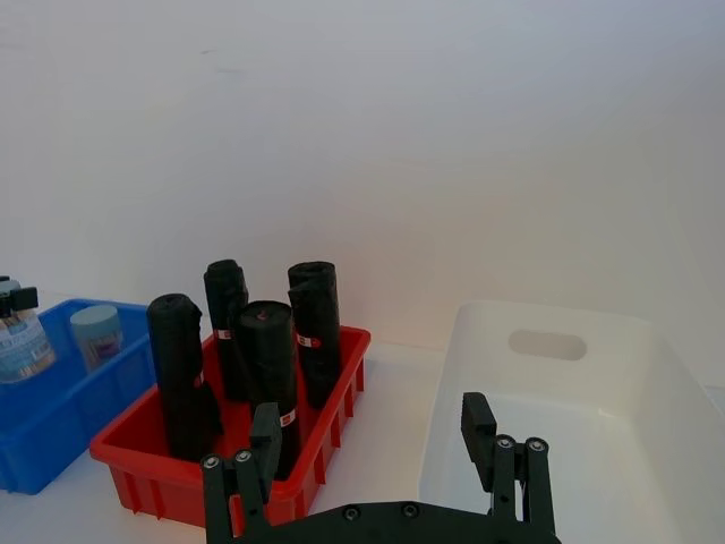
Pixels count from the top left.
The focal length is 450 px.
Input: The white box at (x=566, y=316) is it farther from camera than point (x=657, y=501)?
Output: yes
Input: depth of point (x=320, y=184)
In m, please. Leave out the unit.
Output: 0.561
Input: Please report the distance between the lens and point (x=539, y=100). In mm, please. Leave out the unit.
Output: 457
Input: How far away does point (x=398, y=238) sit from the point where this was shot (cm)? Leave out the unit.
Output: 56.0
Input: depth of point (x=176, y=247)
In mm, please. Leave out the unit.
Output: 658
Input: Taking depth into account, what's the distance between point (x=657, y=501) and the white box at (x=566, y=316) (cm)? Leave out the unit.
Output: 17.4
